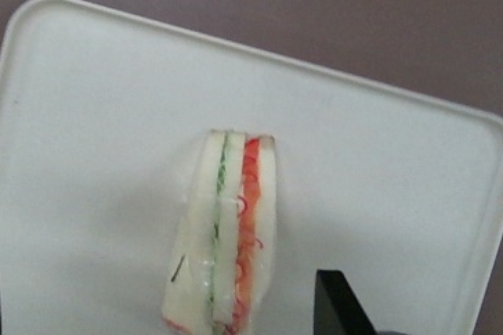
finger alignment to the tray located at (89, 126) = 6.7 centimeters to the left / 0.1 centimeters up
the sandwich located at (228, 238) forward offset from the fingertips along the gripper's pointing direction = 17.5 centimeters
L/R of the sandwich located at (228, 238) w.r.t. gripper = Right
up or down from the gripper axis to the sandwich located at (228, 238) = Down
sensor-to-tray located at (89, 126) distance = 38.3 centimeters
